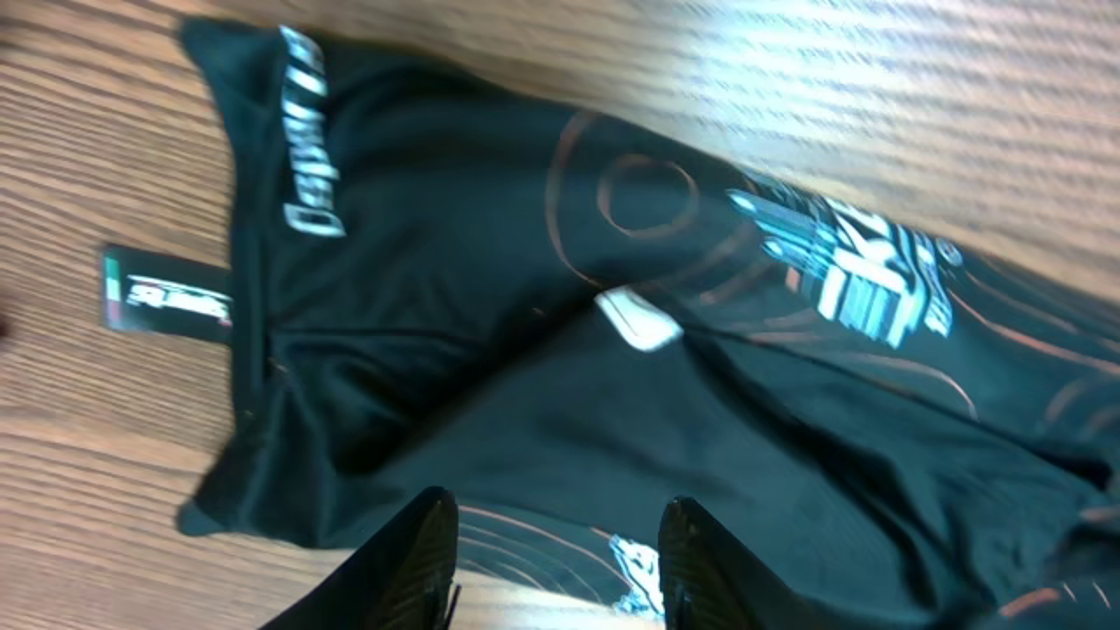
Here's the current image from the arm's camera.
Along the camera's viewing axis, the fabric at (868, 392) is 7.5 inches out.
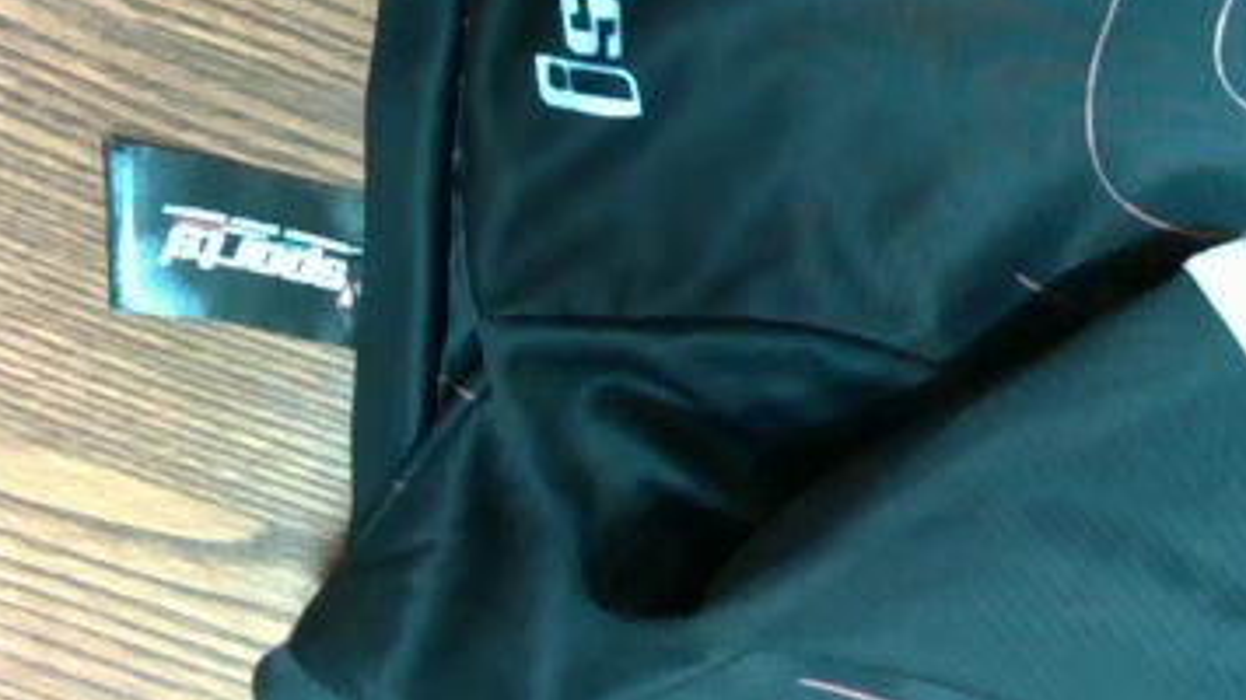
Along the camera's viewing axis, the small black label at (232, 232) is 7.5 inches out.
